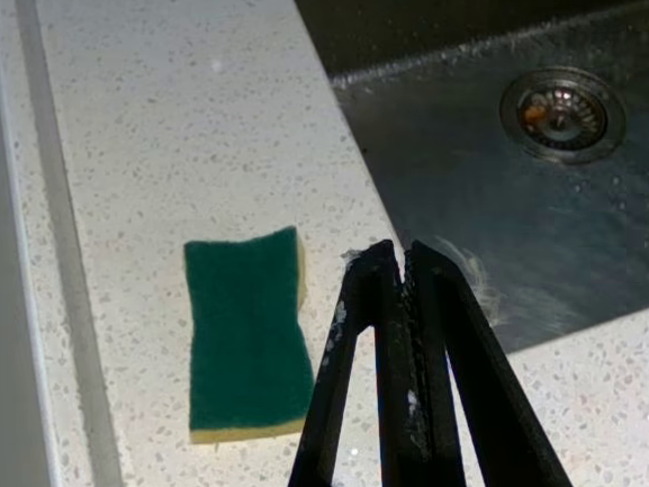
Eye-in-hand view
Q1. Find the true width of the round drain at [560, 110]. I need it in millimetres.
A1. 119mm.

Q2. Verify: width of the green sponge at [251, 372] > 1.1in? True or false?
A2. True.

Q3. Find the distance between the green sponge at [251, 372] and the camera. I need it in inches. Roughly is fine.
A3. 13in.

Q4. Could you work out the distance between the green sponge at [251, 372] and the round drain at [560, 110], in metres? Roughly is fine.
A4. 0.51m.

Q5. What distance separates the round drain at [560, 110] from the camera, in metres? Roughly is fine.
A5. 0.71m.

